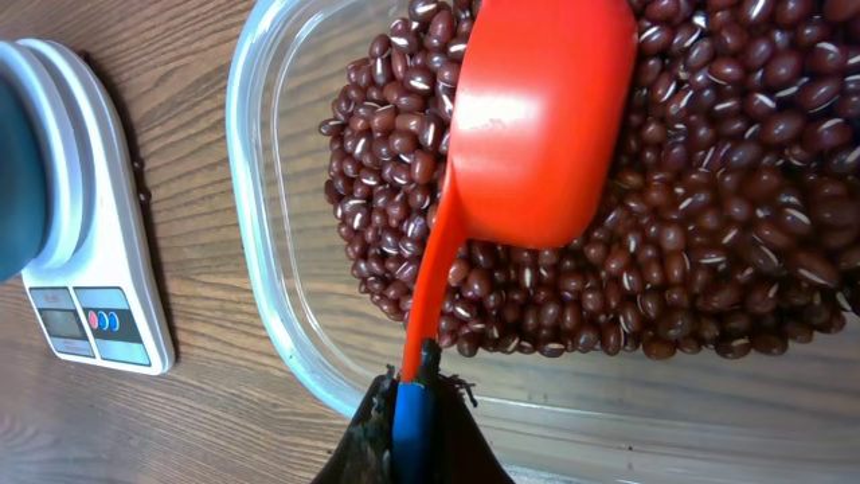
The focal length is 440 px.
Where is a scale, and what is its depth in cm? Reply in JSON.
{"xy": [88, 276], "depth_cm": 28.1}
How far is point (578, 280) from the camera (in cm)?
11.1
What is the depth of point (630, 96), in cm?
9.9
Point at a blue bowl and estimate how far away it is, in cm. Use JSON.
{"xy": [22, 172], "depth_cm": 23.2}
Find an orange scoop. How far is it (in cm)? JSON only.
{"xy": [547, 62], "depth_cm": 8.8}
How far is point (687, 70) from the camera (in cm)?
9.4
